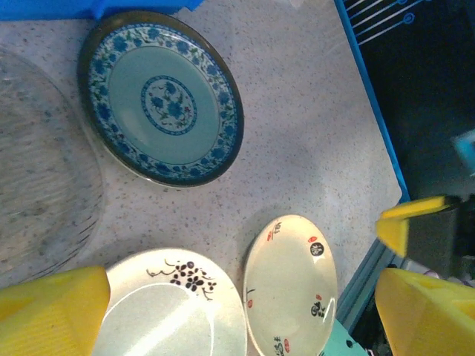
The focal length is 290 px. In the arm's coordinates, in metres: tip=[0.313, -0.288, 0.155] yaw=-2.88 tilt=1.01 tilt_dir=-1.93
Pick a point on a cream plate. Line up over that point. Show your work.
Cream plate: pixel (291, 291)
Spot straight below the gripper: (100, 271)
Offset right in the image ~ 0.204 m
Offset up in the image ~ -0.023 m
Image right, in the arm's axes = (cos(yaw), sin(yaw)) = (cos(-2.88), sin(-2.88)) = (-0.966, -0.259)
Image up, in the arm's axes = (-sin(yaw), cos(yaw)) = (0.259, -0.966)
Move = offset right * image right + offset up * image up = 0.204 * (-0.966, -0.259) + (-0.023) * (0.259, -0.966) = (-0.203, -0.031) m
Target = tip + move = (0.313, -0.288) + (-0.203, -0.031) = (0.110, -0.319) m
Distance to move = sqrt((-0.203)**2 + (-0.031)**2) = 0.205 m
Lined up before moving (within 0.02 m)? 0.205 >= 0.02, so no
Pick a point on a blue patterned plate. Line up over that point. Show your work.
Blue patterned plate: pixel (160, 94)
Spot straight below the gripper: (100, 271)
Offset right in the image ~ 0.027 m
Offset up in the image ~ 0.144 m
Image right, in the arm's axes = (cos(yaw), sin(yaw)) = (cos(-2.88), sin(-2.88)) = (-0.966, -0.259)
Image up, in the arm's axes = (-sin(yaw), cos(yaw)) = (0.259, -0.966)
Move = offset right * image right + offset up * image up = 0.027 * (-0.966, -0.259) + 0.144 * (0.259, -0.966) = (0.011, -0.146) m
Target = tip + move = (0.313, -0.288) + (0.011, -0.146) = (0.324, -0.434) m
Distance to move = sqrt(0.011**2 + (-0.146)**2) = 0.146 m
Lined up before moving (within 0.02 m)? 0.146 >= 0.02, so no
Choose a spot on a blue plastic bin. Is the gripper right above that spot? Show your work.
Blue plastic bin: pixel (40, 12)
Spot straight below the gripper: (100, 271)
Offset right in the image ~ -0.065 m
Offset up in the image ~ 0.162 m
Image right, in the arm's axes = (cos(yaw), sin(yaw)) = (cos(-2.88), sin(-2.88)) = (-0.966, -0.259)
Image up, in the arm's axes = (-sin(yaw), cos(yaw)) = (0.259, -0.966)
Move = offset right * image right + offset up * image up = -0.065 * (-0.966, -0.259) + 0.162 * (0.259, -0.966) = (0.105, -0.140) m
Target = tip + move = (0.313, -0.288) + (0.105, -0.140) = (0.418, -0.428) m
Distance to move = sqrt(0.105**2 + (-0.140)**2) = 0.175 m
Lined up (within 0.02 m)? 0.175 >= 0.02, so no
